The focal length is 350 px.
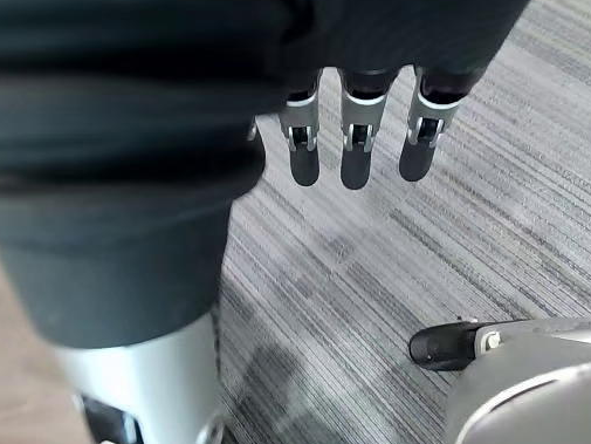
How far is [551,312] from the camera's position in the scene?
476 mm

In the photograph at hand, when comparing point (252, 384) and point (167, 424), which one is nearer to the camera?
point (167, 424)

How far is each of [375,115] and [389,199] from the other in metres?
0.46

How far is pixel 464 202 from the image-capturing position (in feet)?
1.84

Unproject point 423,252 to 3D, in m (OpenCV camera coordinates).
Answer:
(0.206, 0.049, 0.555)

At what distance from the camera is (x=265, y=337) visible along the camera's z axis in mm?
585

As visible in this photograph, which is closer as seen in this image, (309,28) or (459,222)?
(309,28)

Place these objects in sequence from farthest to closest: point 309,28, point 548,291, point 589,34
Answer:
point 589,34 > point 548,291 > point 309,28

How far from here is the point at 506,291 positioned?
1.646ft

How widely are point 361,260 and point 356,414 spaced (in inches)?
9.33

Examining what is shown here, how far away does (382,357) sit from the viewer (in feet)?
1.72

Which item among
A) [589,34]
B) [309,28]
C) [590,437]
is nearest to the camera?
[309,28]

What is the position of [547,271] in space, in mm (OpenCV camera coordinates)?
(370, 72, 494)

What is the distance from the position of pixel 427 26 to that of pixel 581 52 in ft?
2.41

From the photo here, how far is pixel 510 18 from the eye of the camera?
70mm

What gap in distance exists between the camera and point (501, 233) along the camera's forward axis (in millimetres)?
529

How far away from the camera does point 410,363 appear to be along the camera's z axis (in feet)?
1.67

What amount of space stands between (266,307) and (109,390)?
54.5 centimetres

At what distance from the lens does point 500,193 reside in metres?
0.55

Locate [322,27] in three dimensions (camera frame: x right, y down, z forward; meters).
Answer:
(0.005, -0.035, 0.067)

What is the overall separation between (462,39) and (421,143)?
0.304ft

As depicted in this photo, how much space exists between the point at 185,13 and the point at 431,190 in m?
0.59
